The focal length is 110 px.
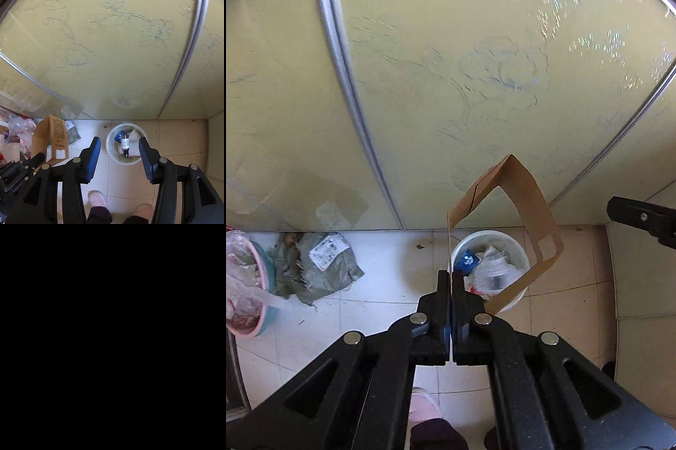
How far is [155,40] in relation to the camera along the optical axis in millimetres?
94

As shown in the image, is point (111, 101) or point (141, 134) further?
point (141, 134)

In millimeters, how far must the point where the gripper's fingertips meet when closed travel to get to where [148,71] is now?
116

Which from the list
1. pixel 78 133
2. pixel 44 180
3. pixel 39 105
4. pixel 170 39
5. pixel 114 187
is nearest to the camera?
pixel 44 180

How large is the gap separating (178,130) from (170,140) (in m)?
0.070

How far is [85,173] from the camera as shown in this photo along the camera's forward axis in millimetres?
64

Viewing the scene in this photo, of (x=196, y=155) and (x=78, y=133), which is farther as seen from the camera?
(x=78, y=133)

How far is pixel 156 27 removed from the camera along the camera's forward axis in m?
0.076

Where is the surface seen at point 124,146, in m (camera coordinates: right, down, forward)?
(0.054, 0.156, 0.459)

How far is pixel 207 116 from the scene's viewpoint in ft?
1.161

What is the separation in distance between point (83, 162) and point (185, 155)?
22.71 inches

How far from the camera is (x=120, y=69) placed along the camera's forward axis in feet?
0.512

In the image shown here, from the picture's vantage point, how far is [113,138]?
45.0 cm

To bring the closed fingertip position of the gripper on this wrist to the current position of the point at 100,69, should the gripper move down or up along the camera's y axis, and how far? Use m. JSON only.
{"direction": "up", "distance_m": 0.107}

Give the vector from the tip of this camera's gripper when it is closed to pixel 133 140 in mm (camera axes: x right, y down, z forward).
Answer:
(89, 91, 337)

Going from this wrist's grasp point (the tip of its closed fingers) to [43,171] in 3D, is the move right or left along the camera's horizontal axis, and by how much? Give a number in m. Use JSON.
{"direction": "left", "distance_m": 0.060}

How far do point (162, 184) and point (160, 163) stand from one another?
0.067ft

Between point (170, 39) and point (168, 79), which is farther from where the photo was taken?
point (168, 79)

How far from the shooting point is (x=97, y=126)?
641 mm

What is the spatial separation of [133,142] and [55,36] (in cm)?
46.8

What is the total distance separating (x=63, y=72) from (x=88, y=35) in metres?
0.094

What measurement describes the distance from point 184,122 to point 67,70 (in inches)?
22.82

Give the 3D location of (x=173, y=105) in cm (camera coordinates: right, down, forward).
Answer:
(18.2, -2.0, 27.9)

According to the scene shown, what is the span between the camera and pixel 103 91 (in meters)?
0.235

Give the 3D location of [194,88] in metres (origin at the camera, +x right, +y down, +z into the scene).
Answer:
(0.172, -0.050, 0.169)

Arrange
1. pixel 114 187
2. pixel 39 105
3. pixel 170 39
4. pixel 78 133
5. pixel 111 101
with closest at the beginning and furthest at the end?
pixel 170 39 < pixel 111 101 < pixel 39 105 < pixel 114 187 < pixel 78 133

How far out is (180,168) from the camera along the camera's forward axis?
0.193 ft
